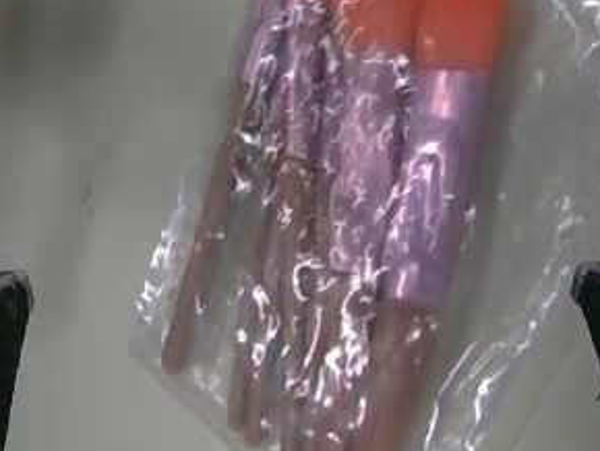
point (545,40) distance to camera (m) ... 0.132
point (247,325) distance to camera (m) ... 0.172
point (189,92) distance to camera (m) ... 0.187
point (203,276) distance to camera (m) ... 0.181
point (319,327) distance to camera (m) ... 0.160
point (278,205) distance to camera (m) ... 0.167
